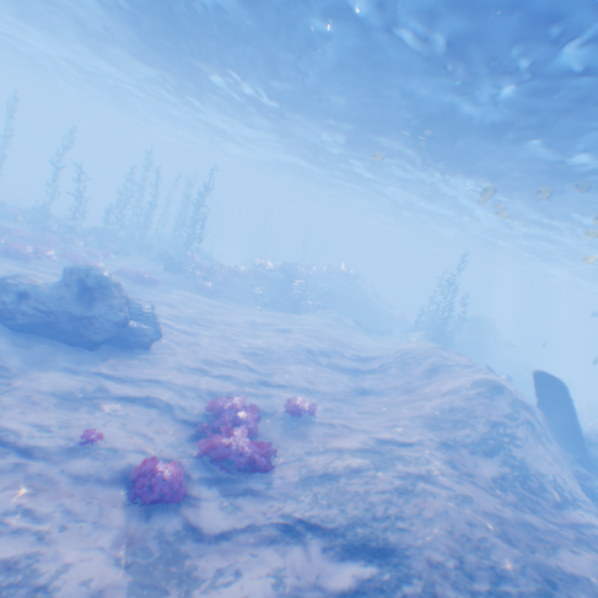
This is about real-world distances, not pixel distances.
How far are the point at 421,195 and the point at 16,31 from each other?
33.6 meters

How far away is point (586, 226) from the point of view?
82.2ft

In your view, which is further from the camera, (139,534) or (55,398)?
(55,398)

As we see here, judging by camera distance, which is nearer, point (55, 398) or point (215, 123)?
point (55, 398)

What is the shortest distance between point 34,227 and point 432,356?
26624mm

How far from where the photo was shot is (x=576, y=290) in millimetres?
58076

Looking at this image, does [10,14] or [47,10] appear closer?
[47,10]

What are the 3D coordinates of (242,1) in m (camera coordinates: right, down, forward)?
(-1.98, -10.59, 14.50)

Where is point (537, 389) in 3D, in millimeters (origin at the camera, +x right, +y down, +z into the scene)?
(10502, 4024, 16703)

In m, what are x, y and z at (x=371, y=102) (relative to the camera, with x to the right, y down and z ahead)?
(3.47, -9.27, 18.78)

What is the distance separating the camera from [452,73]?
540 inches

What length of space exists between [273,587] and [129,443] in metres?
4.61

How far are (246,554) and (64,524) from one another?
2951 mm

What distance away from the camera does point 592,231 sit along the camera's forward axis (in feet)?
48.6

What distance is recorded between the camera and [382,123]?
20882 mm

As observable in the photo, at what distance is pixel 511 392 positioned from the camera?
12.7m

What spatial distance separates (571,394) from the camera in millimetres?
43732

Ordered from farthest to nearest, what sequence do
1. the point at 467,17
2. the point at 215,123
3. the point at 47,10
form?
the point at 215,123, the point at 47,10, the point at 467,17

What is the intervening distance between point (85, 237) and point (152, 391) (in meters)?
22.2

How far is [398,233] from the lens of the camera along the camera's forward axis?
236 ft

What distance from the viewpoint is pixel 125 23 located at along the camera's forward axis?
20.9 m

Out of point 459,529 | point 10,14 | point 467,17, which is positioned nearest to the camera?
point 459,529

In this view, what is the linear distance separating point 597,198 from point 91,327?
23.8m
